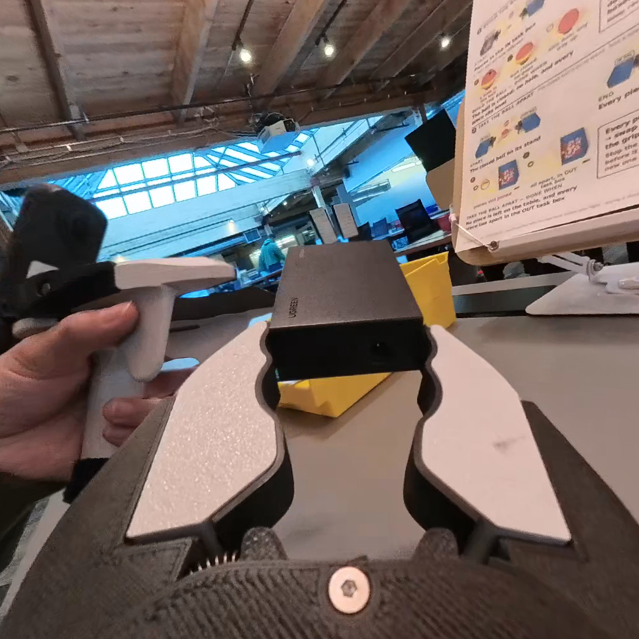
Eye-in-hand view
Am I right that the surface at 344,444 is closer to the camera than the surface at 352,515, or not?
Answer: No
Checking: how far is the surface at 50,438 from my camera right now?
Answer: 21.6 centimetres
Estimate depth: the surface at 516,504.
Answer: 6.0 centimetres
From where this photo was taken, how far away is the surface at 184,27?
Answer: 395.9 centimetres
Can you tell me which is farther away, the surface at 342,349 or the surface at 391,395?
Answer: The surface at 391,395
How far is the surface at 342,349 located from the surface at 352,515?
Answer: 15.8 centimetres
Using depth, how far is the surface at 516,504 from the surface at 184,27?
Answer: 508.1 centimetres
